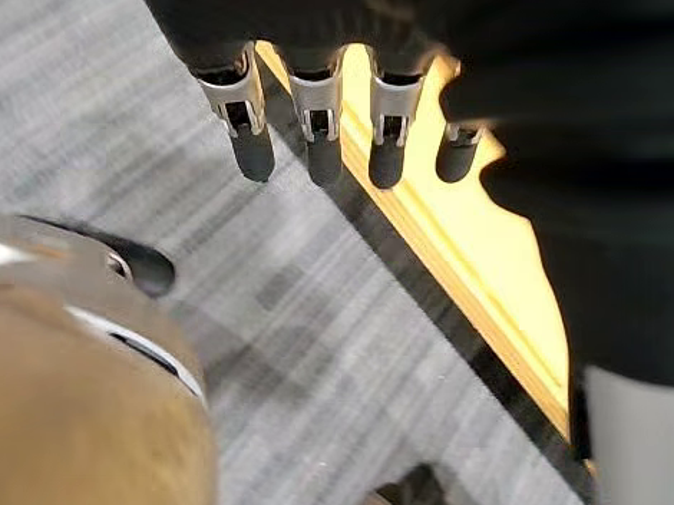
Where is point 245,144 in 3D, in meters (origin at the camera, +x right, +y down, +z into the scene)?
(-0.032, -0.038, 0.154)

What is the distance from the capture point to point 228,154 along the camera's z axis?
59.0 centimetres

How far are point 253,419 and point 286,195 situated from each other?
0.305m

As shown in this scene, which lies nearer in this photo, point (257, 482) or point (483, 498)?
point (257, 482)

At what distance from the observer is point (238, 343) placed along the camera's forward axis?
0.579 metres

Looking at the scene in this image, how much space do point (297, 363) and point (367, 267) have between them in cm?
17.4

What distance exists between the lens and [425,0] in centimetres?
6.3

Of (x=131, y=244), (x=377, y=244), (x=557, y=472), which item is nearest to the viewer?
(x=131, y=244)

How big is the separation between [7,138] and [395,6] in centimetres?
57.9

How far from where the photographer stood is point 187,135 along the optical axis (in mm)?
571

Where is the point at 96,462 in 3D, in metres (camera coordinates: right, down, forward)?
(-0.079, 0.069, 0.147)

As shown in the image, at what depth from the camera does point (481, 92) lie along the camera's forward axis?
6.2 centimetres

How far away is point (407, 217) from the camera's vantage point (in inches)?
17.57

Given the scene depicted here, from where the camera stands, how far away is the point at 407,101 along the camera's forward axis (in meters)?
0.144

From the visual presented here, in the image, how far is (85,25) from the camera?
1.770 feet

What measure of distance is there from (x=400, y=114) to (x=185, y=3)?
8.7 centimetres

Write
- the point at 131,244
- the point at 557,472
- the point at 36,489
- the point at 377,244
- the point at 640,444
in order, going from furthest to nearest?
1. the point at 557,472
2. the point at 377,244
3. the point at 131,244
4. the point at 36,489
5. the point at 640,444

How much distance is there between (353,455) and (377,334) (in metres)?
0.175

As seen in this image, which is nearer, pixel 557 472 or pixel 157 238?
pixel 157 238

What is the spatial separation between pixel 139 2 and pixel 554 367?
2.244ft

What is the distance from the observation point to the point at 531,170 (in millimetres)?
63

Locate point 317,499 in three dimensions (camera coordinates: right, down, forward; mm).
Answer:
(-26, 343, 609)

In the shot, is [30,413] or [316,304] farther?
[316,304]
